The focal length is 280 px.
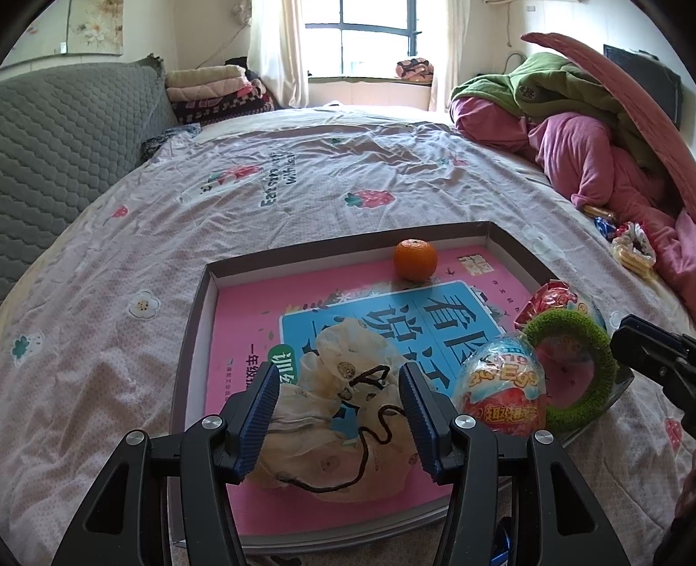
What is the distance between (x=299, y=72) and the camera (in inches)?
74.60

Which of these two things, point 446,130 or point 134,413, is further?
point 446,130

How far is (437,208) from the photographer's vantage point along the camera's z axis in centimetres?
37.1

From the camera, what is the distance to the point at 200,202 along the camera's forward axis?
382 millimetres

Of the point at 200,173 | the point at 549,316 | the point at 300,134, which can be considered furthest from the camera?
the point at 300,134

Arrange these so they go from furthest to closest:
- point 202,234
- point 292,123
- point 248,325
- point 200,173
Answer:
point 292,123 → point 200,173 → point 202,234 → point 248,325

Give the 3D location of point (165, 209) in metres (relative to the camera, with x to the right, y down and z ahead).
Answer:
(-0.296, -0.125, 0.370)

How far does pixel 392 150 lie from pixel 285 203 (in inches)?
12.49

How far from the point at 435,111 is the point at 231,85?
82.59 inches

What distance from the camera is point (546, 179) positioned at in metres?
0.559

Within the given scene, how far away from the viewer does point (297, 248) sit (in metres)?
0.250

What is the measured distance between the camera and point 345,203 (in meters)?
0.374

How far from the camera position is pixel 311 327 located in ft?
0.688

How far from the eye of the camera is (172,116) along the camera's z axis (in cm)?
118.9

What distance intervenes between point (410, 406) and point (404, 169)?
476 mm

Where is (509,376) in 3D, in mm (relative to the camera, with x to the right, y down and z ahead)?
(77, 43, 110)

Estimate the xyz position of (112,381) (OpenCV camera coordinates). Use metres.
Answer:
(-0.191, 0.077, 0.152)

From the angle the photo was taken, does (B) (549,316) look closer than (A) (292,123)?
Yes

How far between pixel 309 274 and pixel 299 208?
0.144 metres

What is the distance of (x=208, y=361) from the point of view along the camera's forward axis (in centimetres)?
18.4

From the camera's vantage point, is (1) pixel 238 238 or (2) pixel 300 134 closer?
(1) pixel 238 238

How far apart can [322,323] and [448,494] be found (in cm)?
15.1

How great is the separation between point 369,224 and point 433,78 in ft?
9.644
